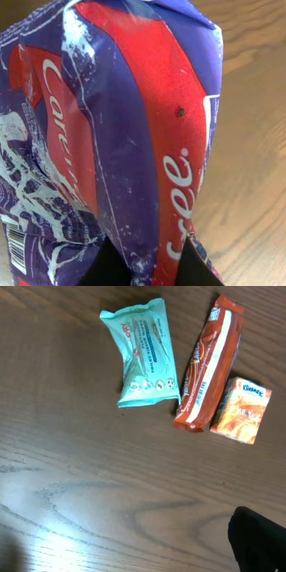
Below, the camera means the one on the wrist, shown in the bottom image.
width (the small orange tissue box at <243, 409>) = 5.6 centimeters.
